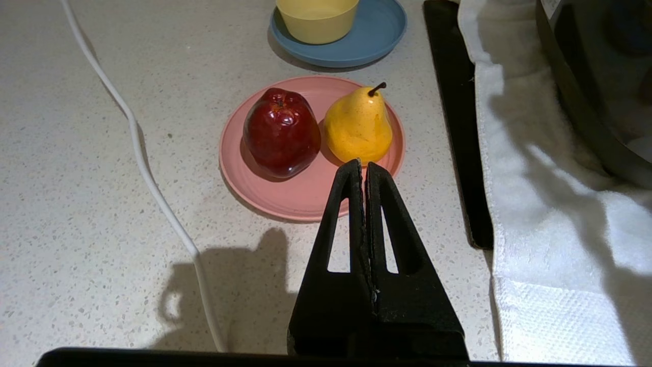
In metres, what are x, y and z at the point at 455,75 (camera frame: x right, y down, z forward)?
(0.171, -0.151, 0.434)

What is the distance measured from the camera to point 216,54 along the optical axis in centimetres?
46.8

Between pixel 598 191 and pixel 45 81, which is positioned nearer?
pixel 598 191

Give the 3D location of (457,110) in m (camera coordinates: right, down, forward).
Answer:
(0.158, -0.095, 0.398)

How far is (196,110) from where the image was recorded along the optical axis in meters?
0.405

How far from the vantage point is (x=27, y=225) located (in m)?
0.323

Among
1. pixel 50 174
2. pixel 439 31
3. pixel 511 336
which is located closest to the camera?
pixel 511 336

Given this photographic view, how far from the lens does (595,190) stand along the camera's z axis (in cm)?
32.1

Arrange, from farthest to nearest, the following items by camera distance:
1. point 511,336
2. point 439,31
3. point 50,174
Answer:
point 439,31, point 50,174, point 511,336

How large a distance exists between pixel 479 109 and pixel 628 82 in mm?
138

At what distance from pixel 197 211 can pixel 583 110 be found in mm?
391

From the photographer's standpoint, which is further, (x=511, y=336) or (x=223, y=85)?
(x=223, y=85)

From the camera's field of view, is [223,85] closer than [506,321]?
No

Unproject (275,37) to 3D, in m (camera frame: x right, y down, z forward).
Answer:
(-0.071, -0.209, 0.454)

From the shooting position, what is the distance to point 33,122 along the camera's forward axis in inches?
15.77

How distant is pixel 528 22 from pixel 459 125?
23.8 cm

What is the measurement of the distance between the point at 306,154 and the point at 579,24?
29.3cm

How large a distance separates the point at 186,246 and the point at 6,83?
1.277ft

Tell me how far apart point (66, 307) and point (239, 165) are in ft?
0.637

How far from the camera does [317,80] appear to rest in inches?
16.05

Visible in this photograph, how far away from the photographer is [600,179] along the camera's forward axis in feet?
1.077

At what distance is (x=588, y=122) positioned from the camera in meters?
0.313

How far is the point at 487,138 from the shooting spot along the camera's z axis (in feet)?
1.204
